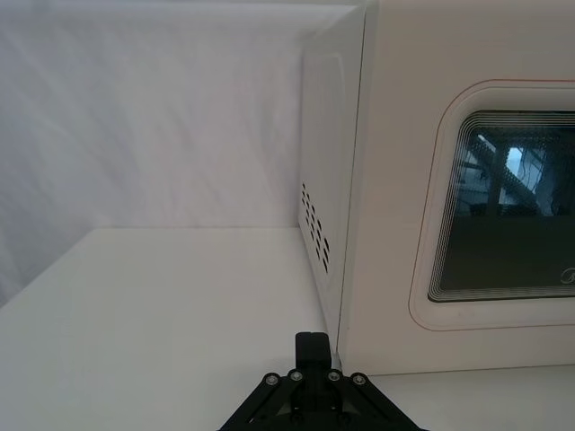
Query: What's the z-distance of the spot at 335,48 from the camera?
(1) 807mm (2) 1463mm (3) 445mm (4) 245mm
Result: 4
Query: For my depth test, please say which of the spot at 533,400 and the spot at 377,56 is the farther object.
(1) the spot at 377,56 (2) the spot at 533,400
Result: 2
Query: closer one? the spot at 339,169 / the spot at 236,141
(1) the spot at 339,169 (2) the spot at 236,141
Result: 1
